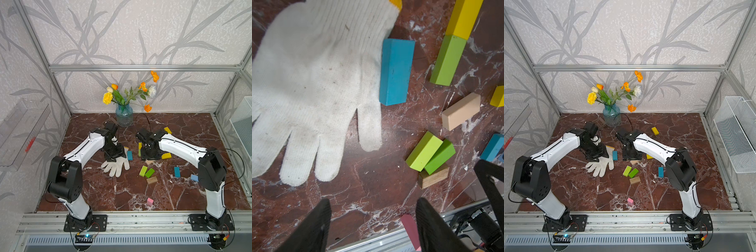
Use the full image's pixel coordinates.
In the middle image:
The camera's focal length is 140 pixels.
Lateral shift needed to align the end effector with the white knitted glove at (303, 87)? Use a full sentence.
Relative to the jaws, the side-to-side position of the white knitted glove at (303, 87) is 61 mm to the left.
What left-right shift would put the TCP in line with the blue brick at (395, 72)? Use a full sentence.
Relative to the jaws, the side-to-side position of the blue brick at (395, 72) is 22 mm to the right.
Using the camera on my hand, how far up or down is the blue brick at (395, 72) from where I point? Use a full sentence.
In the gripper's frame, the blue brick at (395, 72) sits relative to its pointing line, up or down, at 69 mm up.
Vertically, in the tool's frame, how far is it from the tool tip's line to the white knitted glove at (303, 87)? Use a full sentence.
In the tool frame, the white knitted glove at (303, 87)'s up/down displacement from the approach line is 60 mm up.
How far is the blue brick at (395, 72) beyond where the jaws currently end, along the gripper axis? Use a full sentence.
Moving straight along its axis, the tool tip reaches the level of the blue brick at (395, 72) after 87 mm.
Along the direction of approach, how far does the white knitted glove at (303, 87) lie ahead of the tips? Use a full sentence.
Along where the gripper points, the separation between its tips and the white knitted glove at (303, 87) is 63 mm.
